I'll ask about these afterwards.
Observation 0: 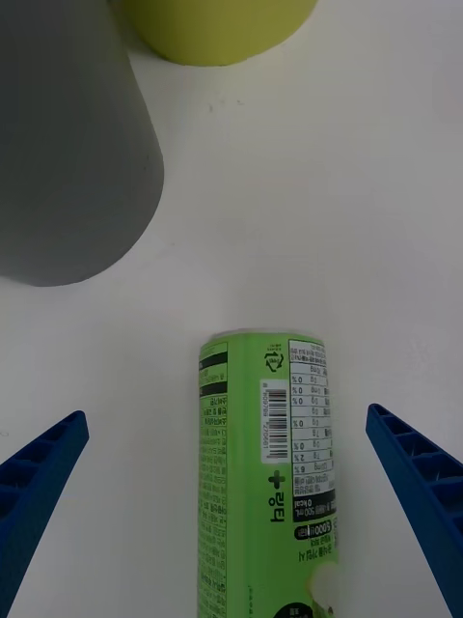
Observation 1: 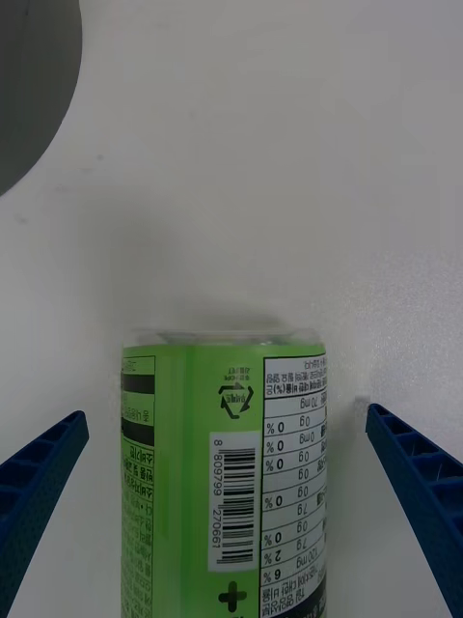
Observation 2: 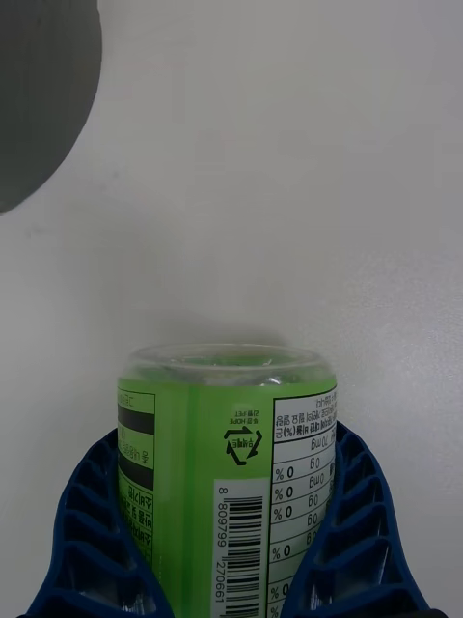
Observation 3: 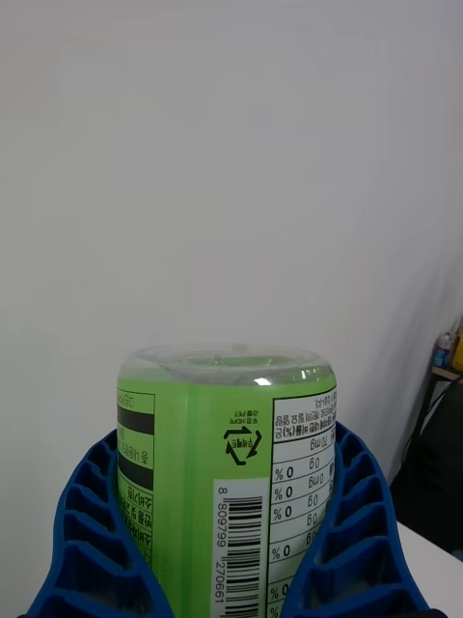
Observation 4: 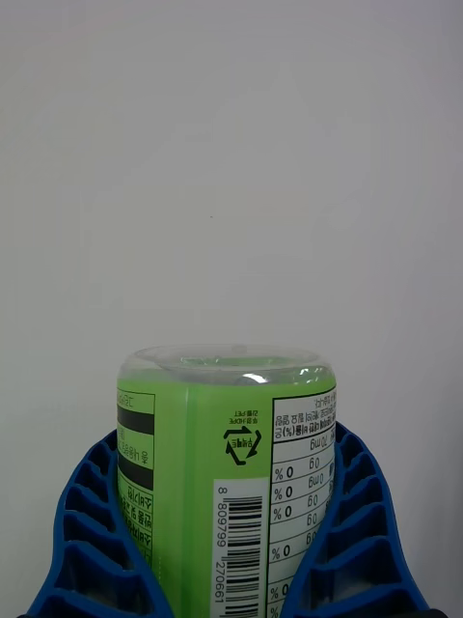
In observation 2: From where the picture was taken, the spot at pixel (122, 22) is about 168 mm away.
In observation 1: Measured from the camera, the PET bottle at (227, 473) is 91 mm away.
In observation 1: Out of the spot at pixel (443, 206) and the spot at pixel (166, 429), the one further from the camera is the spot at pixel (443, 206).
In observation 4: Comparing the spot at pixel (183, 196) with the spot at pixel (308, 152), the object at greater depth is the spot at pixel (308, 152).
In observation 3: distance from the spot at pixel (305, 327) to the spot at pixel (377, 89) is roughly 335 mm
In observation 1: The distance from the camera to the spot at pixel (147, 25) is 163 mm.
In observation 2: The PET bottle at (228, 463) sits 88 mm from the camera.
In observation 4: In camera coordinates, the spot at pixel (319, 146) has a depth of 286 mm.
